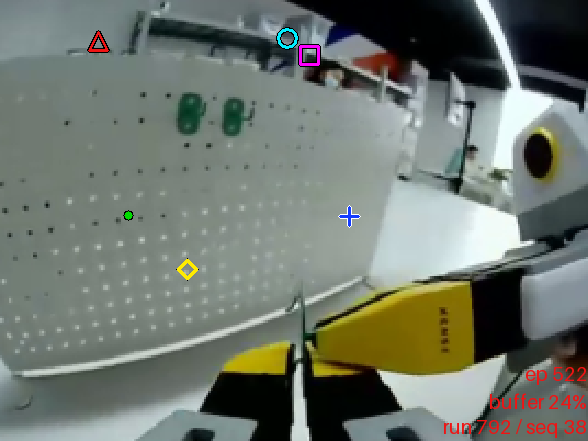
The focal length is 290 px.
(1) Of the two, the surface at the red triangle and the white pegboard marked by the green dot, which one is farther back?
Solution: The surface at the red triangle lies farther out.
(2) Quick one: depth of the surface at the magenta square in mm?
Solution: About 2611 mm.
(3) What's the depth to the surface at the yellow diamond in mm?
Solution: Maybe 335 mm.
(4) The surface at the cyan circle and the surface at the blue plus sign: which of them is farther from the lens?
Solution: The surface at the cyan circle, by depth.
